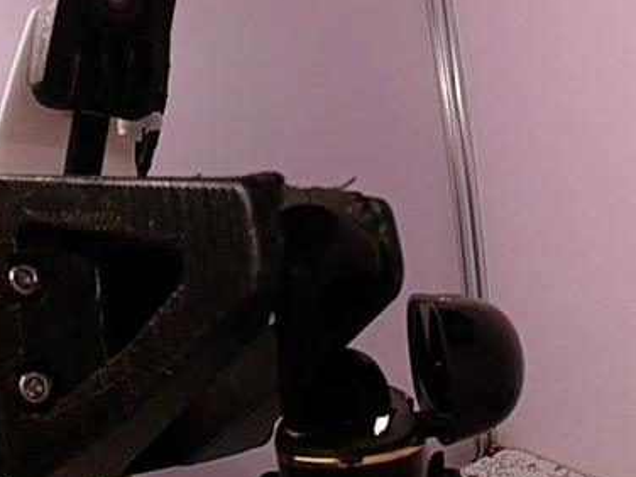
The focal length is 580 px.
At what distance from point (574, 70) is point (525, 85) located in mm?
96

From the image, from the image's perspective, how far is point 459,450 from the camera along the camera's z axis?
2.967 ft

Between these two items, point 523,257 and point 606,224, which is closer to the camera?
point 606,224

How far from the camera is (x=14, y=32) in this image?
0.637 m

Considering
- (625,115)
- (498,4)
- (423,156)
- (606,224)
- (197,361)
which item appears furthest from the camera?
(423,156)

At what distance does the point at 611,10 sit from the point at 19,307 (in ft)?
2.283

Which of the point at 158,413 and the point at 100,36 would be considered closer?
the point at 158,413

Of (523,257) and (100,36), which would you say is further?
(523,257)

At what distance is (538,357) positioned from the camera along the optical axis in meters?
0.793

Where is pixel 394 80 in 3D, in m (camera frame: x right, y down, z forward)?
(0.117, -0.242, 0.854)

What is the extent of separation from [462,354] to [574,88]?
0.700 metres

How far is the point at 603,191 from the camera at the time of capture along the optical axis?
0.651 metres

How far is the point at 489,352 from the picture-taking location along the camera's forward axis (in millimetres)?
75

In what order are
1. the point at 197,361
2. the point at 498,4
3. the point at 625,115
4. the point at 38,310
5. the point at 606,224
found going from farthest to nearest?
the point at 498,4 → the point at 606,224 → the point at 625,115 → the point at 38,310 → the point at 197,361

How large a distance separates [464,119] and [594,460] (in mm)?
555

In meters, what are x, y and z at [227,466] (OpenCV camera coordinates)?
(-0.128, 0.318, 0.760)

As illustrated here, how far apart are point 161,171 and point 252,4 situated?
269 millimetres

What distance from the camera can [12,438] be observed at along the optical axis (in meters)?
0.094

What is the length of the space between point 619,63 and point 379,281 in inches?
25.71

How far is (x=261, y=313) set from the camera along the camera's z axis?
71mm

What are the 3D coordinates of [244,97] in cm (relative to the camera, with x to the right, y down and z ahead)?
(-10.1, -19.0, 76.2)

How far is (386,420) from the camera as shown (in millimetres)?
75

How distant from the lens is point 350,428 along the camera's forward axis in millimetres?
75
